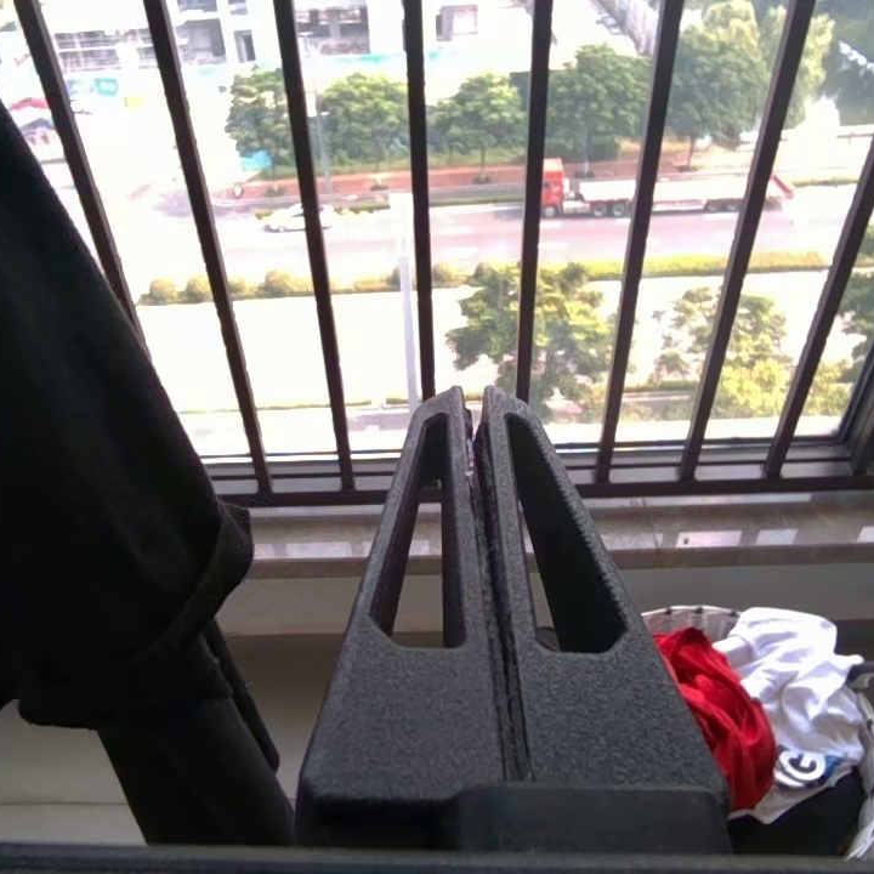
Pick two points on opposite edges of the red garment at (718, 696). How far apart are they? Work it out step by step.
True size ~ 19.6 cm
Edges: (687, 627), (763, 794)
Size in pixels = sqrt((763 - 687)**2 + (794 - 627)**2) = 183 px
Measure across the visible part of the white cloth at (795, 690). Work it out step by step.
True size ~ 20.6 cm
Edges: (779, 610), (817, 792)
Size in pixels = sqrt((817 - 779)**2 + (792 - 610)**2) = 186 px
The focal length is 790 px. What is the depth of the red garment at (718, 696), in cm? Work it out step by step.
Depth = focal length * true size / size in pixels = 790 * 19.6 / 183 = 84.6 cm
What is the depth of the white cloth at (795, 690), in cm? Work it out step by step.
Depth = focal length * true size / size in pixels = 790 * 20.6 / 186 = 87.5 cm
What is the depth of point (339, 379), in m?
1.047
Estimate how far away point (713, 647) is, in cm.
92.1
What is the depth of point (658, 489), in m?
1.165
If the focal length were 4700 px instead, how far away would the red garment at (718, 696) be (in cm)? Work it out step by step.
Depth = focal length * true size / size in pixels = 4700 * 19.6 / 183 = 503.4 cm
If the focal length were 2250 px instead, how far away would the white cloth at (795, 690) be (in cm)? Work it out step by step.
Depth = focal length * true size / size in pixels = 2250 * 20.6 / 186 = 249.2 cm
